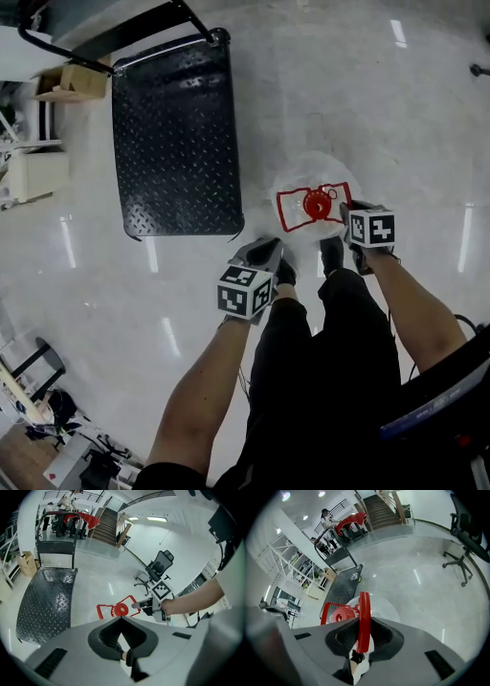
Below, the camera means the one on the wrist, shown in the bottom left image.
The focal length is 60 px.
Pixel <97, 545> and pixel <125, 536>: distance? Use meters.

approximately 1.98 m

Between pixel <111, 565> and pixel <80, 541>, what's the distance? Use meters.

approximately 1.25 m

Between pixel <97, 545> and pixel <173, 601>, which is at greater depth?

pixel <97, 545>

How far apart are pixel <148, 549> and pixel <173, 601> in real space, point to point? Use meters.

approximately 3.28 m

